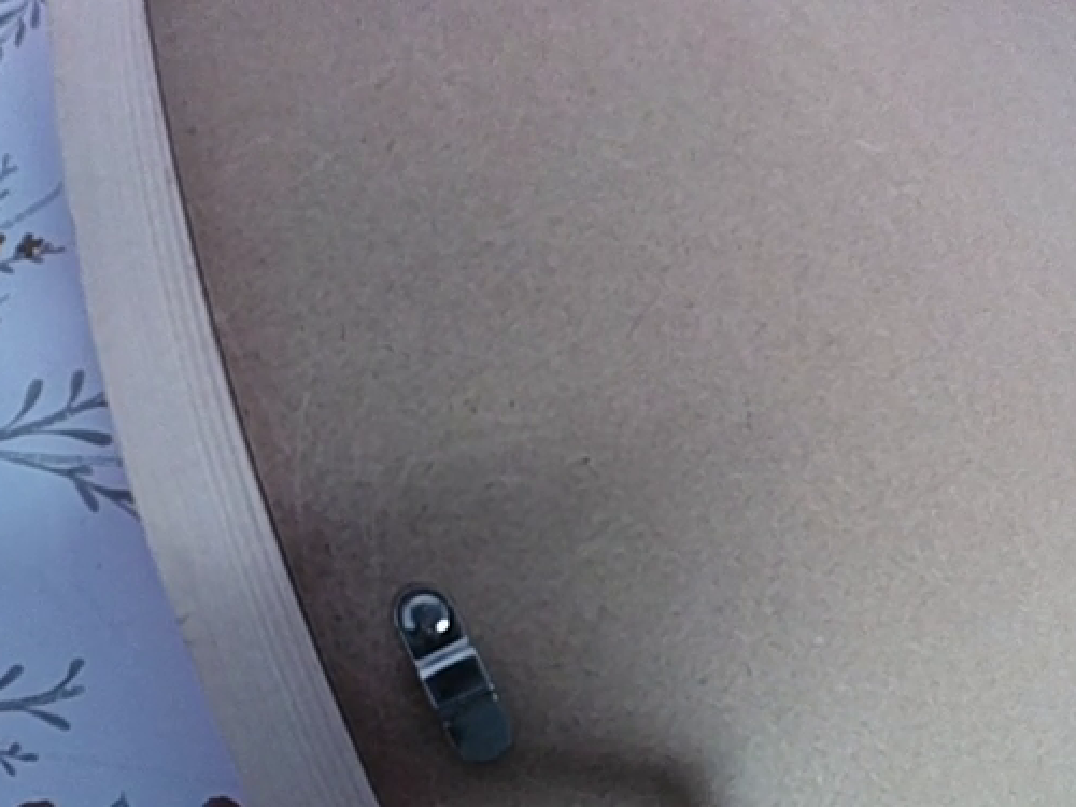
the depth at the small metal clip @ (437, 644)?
103 mm.
